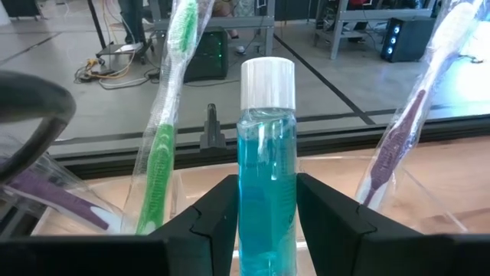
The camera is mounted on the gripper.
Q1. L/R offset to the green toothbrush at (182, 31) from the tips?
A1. left 0.04 m

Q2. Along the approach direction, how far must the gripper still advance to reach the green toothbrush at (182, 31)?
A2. approximately 0.04 m

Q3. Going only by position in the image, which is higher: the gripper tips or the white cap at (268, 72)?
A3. the white cap at (268, 72)

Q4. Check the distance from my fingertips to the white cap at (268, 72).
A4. approximately 0.05 m

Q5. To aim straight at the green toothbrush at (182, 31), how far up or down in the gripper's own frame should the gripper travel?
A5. up 0.06 m

